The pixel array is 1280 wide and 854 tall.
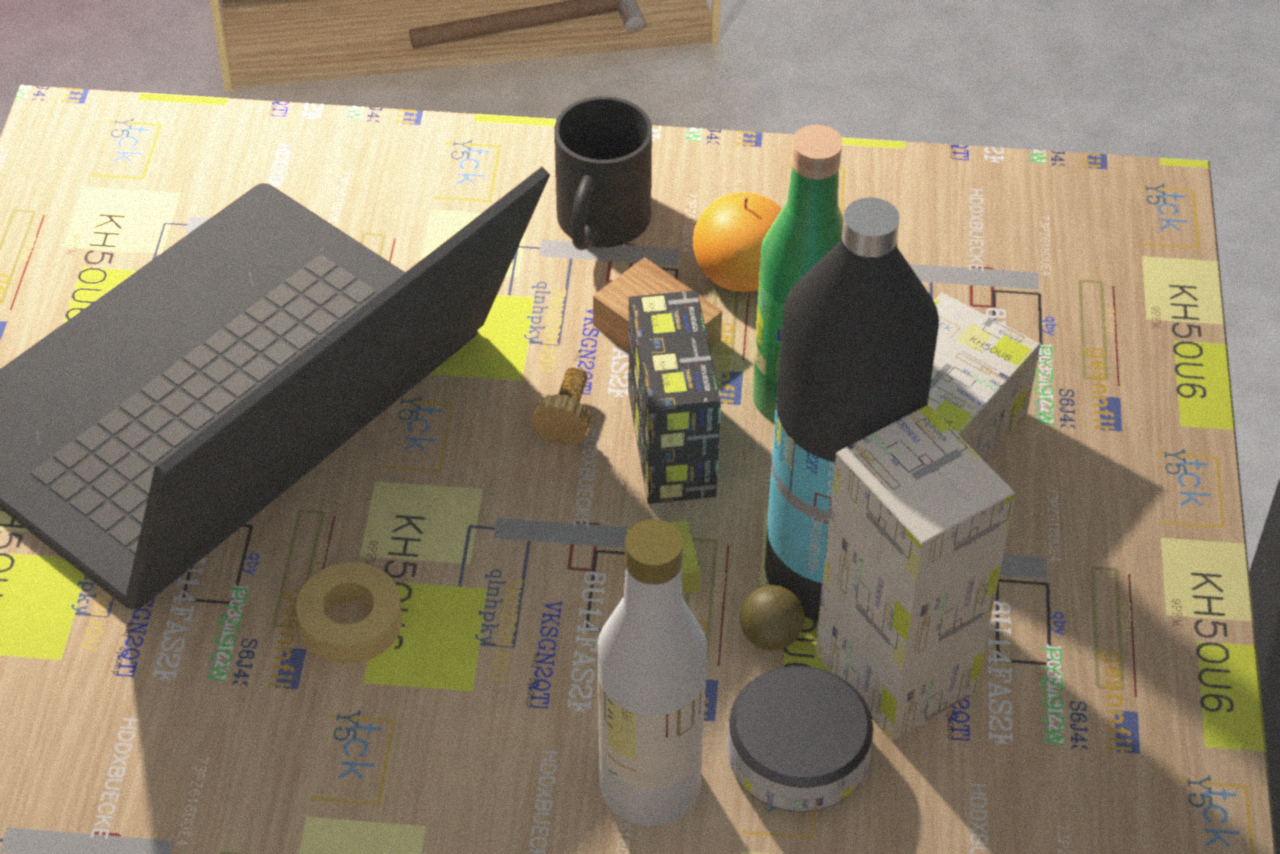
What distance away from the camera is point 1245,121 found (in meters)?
3.180

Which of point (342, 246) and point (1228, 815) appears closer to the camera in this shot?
point (1228, 815)

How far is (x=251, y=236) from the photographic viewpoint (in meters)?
1.709

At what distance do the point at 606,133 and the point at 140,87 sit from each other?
5.368 feet

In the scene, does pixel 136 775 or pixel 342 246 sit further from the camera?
pixel 342 246

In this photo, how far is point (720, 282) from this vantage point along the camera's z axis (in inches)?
65.69

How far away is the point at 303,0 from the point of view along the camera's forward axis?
330.4 centimetres

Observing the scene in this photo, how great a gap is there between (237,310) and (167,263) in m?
0.070

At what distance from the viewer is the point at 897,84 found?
10.576 feet

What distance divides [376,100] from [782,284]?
1773 mm

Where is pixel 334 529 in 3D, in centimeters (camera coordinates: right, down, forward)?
(-19.7, 6.6, 155.3)

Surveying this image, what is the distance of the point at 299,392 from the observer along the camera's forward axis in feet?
4.659

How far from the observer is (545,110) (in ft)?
10.454

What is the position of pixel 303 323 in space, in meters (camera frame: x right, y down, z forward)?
(-0.231, -0.071, 1.655)

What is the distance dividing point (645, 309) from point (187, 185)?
40.6 centimetres

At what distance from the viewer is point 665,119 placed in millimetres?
3176

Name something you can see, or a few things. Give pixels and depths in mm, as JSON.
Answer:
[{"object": "box", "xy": [673, 396], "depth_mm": 1502}, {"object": "bolt", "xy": [564, 411], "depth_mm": 1573}]

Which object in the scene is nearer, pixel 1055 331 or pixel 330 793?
pixel 330 793
